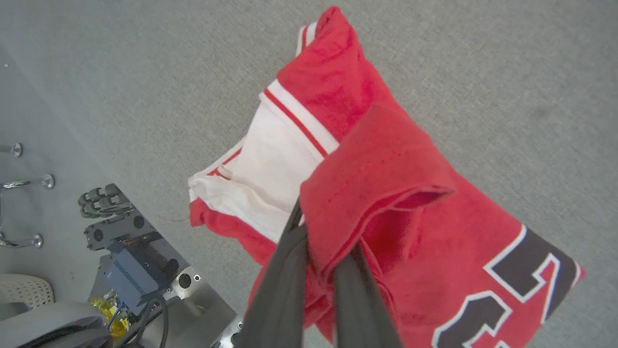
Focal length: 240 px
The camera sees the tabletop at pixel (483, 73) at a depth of 15.3 centimetres.
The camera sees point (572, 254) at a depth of 14.4 centimetres.
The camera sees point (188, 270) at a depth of 46.4 centimetres.
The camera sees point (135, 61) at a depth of 20.5 centimetres.
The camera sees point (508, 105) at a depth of 15.0 centimetres.
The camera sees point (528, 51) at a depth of 15.0 centimetres.
